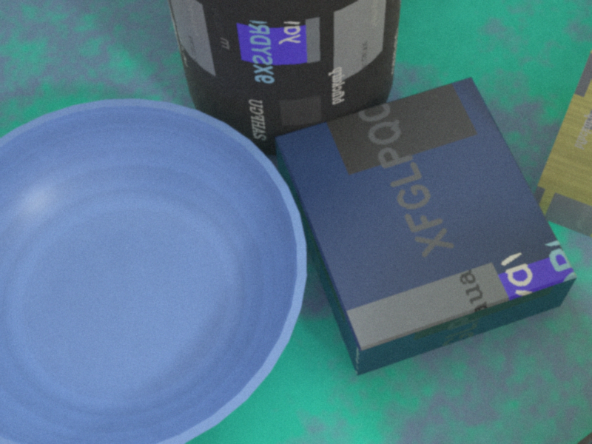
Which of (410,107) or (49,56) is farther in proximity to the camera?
(49,56)

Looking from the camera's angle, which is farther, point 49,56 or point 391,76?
point 49,56

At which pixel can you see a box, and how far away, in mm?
(421, 225), 310 mm

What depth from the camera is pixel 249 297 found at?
31.9 centimetres

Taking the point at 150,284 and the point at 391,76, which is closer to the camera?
the point at 150,284

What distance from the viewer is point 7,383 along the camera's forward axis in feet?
1.002

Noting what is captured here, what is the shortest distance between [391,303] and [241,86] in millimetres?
88

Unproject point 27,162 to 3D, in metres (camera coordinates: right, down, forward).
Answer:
(-0.095, -0.021, 0.330)

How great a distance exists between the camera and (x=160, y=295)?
0.327m

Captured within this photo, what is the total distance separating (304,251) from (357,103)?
64mm

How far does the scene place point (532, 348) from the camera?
0.318 m

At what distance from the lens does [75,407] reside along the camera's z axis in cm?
30.6

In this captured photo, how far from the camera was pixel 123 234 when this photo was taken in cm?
33.8

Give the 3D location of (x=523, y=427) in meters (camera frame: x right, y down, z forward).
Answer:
(0.074, 0.067, 0.306)

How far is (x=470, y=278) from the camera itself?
30.1 cm

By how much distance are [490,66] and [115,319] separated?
17.6 centimetres

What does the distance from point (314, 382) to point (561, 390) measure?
0.082m

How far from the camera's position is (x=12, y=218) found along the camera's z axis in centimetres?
33.2
